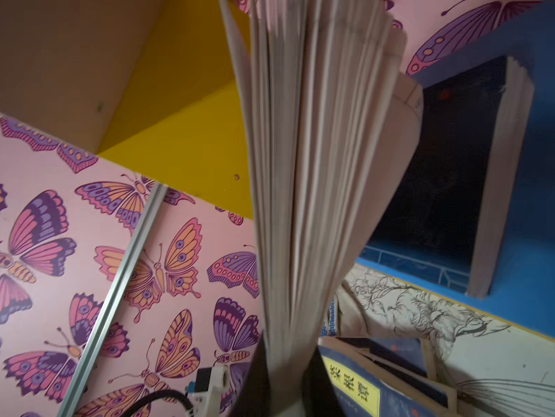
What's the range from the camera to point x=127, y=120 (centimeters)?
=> ~22.7cm
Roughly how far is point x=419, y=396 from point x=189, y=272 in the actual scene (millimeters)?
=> ~544mm
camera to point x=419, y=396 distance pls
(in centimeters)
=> ~23.9cm
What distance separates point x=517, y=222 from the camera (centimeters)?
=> ~12.7cm
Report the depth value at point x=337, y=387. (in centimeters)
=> ~32.1cm
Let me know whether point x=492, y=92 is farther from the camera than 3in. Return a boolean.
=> true
